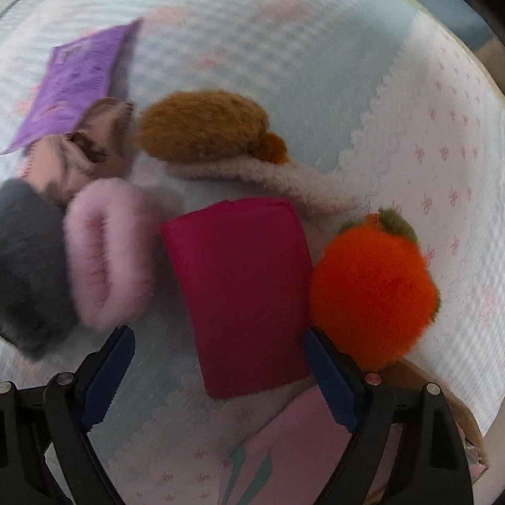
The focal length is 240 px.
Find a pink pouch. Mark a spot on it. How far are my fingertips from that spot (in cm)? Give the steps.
Where the fingertips would meet: pixel (220, 330), depth ≈ 12.9 cm
Pink pouch: pixel (241, 262), depth ≈ 8.7 cm
Ahead = object depth - fingertip depth = 8.7 - 12.9 = -4.2 cm
Right of the fingertips ≈ 0.7 cm
Down from the fingertips ≈ -3.7 cm
Total distance = √(ahead² + right² + down²) = √((-4.2)² + 0.7² + (-3.7)²) = 5.6 cm
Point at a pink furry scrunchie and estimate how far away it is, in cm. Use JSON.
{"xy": [112, 223], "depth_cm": 9.1}
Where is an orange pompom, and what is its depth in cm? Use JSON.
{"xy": [373, 297], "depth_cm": 8.1}
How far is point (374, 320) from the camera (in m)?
0.080
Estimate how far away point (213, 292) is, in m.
0.089
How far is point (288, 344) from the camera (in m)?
0.094
